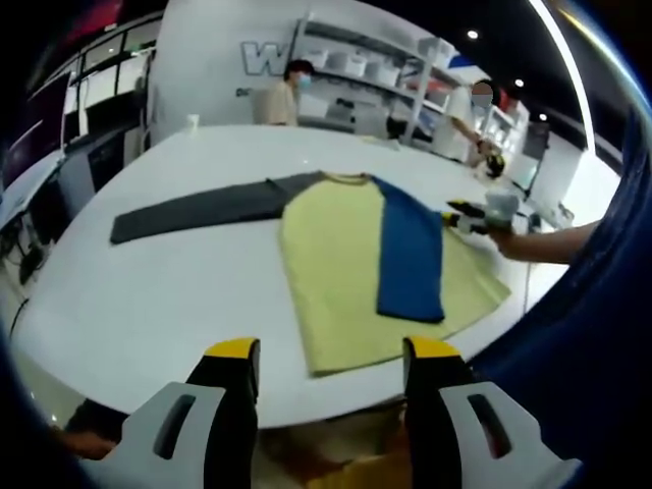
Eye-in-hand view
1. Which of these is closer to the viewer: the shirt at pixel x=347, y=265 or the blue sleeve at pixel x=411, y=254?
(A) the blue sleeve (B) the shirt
B
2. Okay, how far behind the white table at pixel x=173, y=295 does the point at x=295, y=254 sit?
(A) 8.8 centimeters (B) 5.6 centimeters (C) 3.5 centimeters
A
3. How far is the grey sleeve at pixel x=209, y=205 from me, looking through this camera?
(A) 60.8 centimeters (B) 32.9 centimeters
B
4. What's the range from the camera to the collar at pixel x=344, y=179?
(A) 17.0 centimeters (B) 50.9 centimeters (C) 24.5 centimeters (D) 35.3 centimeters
B
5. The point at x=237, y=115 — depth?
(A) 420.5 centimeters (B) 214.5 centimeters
B
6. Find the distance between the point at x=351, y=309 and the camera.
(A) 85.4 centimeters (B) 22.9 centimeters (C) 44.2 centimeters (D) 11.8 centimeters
B
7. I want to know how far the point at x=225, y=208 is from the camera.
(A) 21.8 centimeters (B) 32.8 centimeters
B
